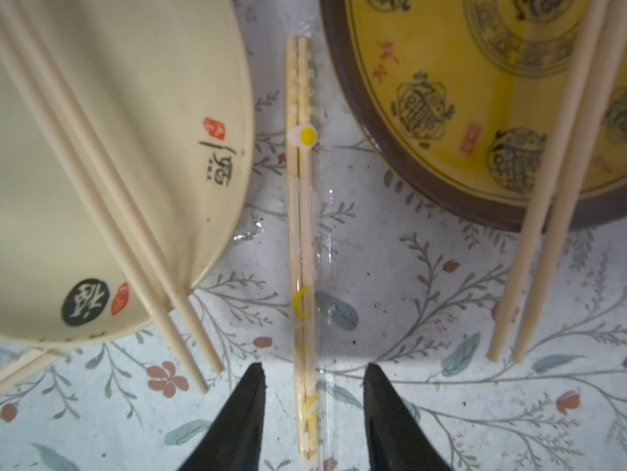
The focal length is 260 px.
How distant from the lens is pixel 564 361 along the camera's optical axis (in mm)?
120

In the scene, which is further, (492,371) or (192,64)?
(492,371)

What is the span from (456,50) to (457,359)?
0.12 m

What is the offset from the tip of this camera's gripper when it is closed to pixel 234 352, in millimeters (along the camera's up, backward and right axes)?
(0, -23, -36)

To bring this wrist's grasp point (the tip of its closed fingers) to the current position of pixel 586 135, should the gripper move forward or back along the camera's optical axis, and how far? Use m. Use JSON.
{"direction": "back", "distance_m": 0.020}

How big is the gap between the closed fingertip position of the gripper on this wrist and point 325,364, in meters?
0.03

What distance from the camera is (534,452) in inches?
5.15

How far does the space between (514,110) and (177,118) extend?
12.3cm

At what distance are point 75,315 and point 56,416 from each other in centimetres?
6.5

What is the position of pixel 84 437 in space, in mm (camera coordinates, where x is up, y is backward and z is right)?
(-91, -129, -110)

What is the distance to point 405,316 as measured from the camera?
0.380ft

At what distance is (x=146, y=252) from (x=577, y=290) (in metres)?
0.17

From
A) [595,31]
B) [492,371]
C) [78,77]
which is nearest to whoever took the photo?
[595,31]

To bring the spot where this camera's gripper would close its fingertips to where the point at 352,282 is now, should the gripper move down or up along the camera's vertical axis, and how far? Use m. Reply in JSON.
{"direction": "up", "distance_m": 0.031}

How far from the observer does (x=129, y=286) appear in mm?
103

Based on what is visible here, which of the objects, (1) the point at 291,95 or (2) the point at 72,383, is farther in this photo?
(2) the point at 72,383

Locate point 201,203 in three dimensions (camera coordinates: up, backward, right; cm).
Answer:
(1.1, -9.8, -4.2)

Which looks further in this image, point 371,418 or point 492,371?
point 492,371

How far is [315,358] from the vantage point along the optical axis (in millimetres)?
119

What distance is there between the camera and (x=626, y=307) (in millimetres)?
115

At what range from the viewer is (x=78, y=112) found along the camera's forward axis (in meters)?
0.08

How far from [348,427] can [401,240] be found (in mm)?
89

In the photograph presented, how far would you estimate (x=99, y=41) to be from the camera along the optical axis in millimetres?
90

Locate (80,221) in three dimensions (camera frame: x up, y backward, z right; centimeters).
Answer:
(0.5, -10.4, -9.2)

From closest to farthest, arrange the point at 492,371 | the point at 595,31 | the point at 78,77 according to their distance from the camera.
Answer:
the point at 595,31 < the point at 78,77 < the point at 492,371

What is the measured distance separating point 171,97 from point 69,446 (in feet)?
0.53

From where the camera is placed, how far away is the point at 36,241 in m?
0.10
